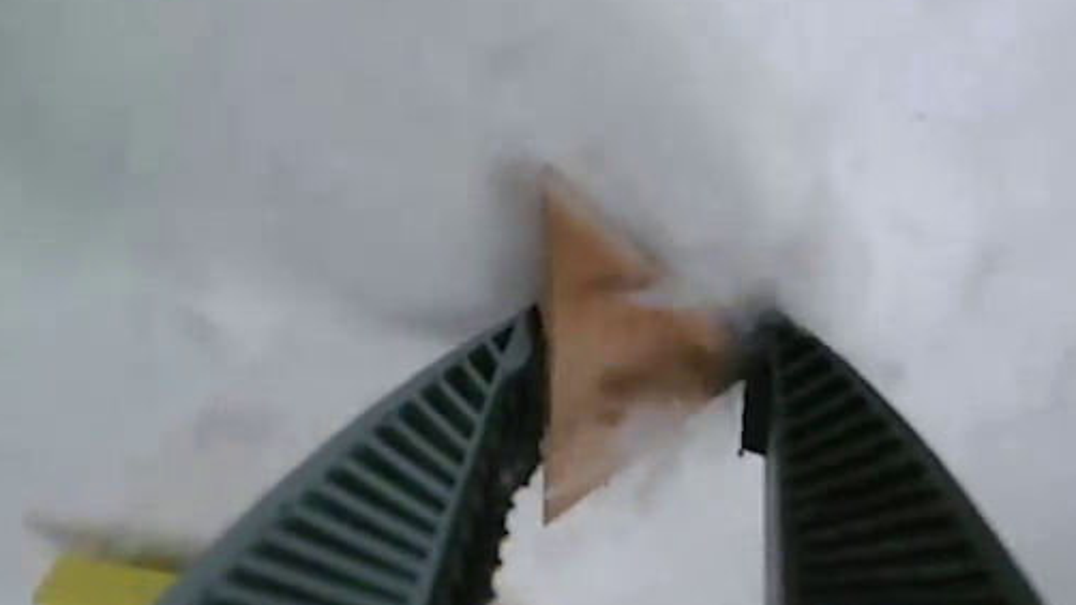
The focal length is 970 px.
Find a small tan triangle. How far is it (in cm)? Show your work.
Location: (601, 303)
Edges: (548, 346), (737, 341)
Apparent span = sqrt((737 - 548)^2 + (346 - 341)^2) = 189 px
Real span: about 2.3 cm
Depth = focal length * real span / apparent span = 970 * 2.3 / 189 = 11.8 cm
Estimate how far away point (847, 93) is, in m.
0.104
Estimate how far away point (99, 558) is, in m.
0.133
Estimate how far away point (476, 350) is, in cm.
11.1
